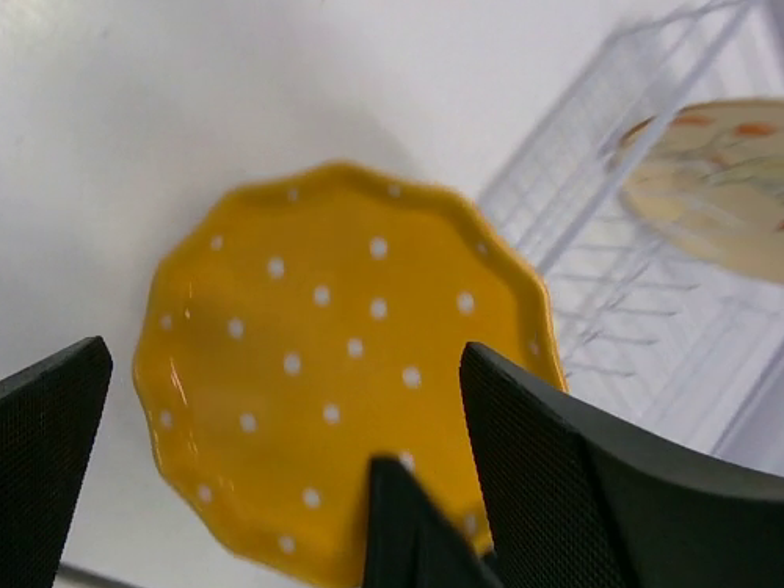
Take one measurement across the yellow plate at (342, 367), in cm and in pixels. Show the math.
Actual span ~ 18.4 cm
Edges: (148, 429), (550, 318)
Apparent span = sqrt((550 - 148)**2 + (429 - 318)**2) = 417 px
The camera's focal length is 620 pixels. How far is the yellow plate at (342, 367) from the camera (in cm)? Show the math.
Distance = focal length * actual span / apparent span = 620 * 18.4 / 417 = 27.4 cm
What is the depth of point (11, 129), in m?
0.306
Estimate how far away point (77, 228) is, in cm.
33.3
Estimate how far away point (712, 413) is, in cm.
69.2
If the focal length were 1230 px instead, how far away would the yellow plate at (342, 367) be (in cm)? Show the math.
Distance = focal length * actual span / apparent span = 1230 * 18.4 / 417 = 54.3 cm
